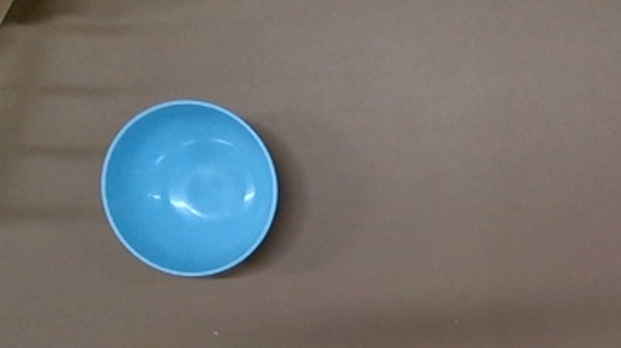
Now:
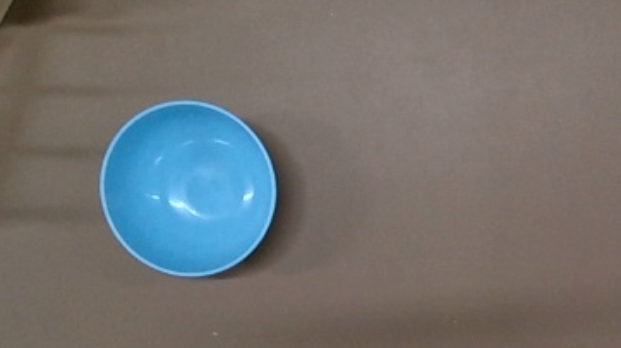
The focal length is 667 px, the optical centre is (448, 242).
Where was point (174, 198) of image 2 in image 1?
[175, 197]
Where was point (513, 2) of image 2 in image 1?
[515, 2]
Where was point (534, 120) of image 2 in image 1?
[535, 120]
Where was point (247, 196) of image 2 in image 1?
[249, 195]
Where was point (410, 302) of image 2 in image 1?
[411, 302]
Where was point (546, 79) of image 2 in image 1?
[547, 79]
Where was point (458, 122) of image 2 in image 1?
[460, 122]
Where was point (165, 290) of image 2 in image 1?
[166, 290]
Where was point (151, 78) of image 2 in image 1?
[153, 77]
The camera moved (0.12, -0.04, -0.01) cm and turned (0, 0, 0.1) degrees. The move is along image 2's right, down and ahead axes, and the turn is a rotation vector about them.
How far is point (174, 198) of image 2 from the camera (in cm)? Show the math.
Same point in image 1: (175, 197)
Lens distortion: small
Corrected for the turn = (175, 197) rotated by (0, 0, -0.1) degrees = (175, 197)
Disparity in x = 175 - 174 = 1 px, too small to triangulate
Depth ≈ 54.2 cm
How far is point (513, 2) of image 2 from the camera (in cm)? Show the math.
Same point in image 1: (515, 2)
Lens distortion: small
Corrected for the turn = (515, 2) rotated by (0, 0, -0.1) degrees = (515, 2)
Disparity in x = 515 - 513 = 2 px, too small to triangulate
Depth ≈ 54.6 cm
